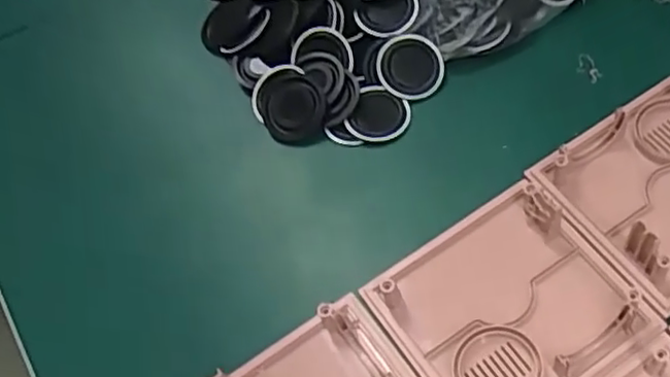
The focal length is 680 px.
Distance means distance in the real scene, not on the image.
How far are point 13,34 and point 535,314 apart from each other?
47.1cm

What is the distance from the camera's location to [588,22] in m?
0.42

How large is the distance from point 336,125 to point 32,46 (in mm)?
300

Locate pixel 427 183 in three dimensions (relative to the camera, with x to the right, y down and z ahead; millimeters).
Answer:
(60, -3, 430)

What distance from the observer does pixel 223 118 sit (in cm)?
52.0

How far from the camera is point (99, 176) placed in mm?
639

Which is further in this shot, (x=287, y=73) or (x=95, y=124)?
(x=95, y=124)

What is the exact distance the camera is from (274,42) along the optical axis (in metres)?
0.45

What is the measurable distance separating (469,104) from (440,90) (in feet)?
0.06

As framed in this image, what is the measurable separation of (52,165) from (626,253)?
514 millimetres

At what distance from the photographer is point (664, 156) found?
34.1cm

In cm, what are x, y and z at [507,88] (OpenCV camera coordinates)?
(10.6, -6.1, 41.2)

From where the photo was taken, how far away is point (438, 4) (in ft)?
1.36

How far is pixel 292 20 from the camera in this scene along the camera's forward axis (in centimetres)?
44.2

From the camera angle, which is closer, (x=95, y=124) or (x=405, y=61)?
(x=405, y=61)

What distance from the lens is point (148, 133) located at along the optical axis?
0.58 m

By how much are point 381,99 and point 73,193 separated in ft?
1.19

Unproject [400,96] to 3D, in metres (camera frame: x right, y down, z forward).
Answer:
(0.041, -0.054, 0.411)

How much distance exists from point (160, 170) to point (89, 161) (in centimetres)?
7.8

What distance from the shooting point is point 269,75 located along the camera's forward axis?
430mm

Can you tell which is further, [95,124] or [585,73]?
[95,124]
